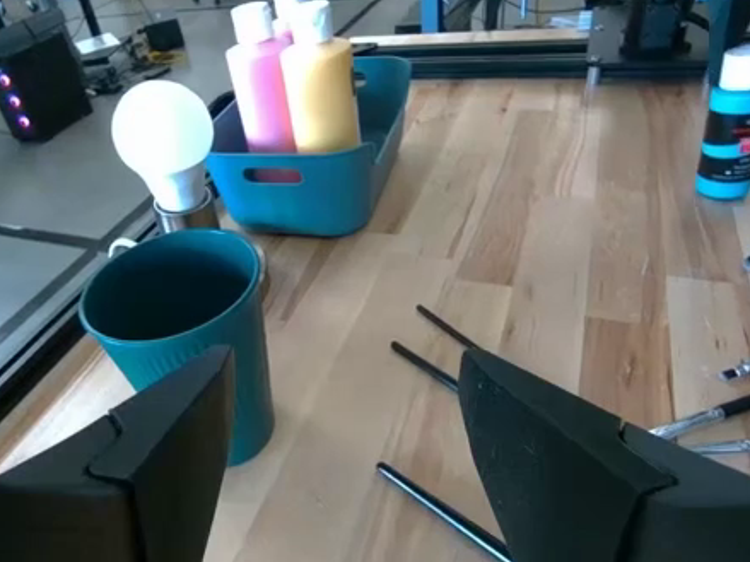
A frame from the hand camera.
Operator: left or right: which way does the dark teal cup go to reach the blue paint bottle?
Robot: Right
Operator: The white light bulb doesn't move. Which way, right or left, does the blue paint bottle need to travel in the image to reach it?
Robot: Left
Operator: With this view, which vertical direction should the gripper go to avoid bumping into the white light bulb?
Robot: Down
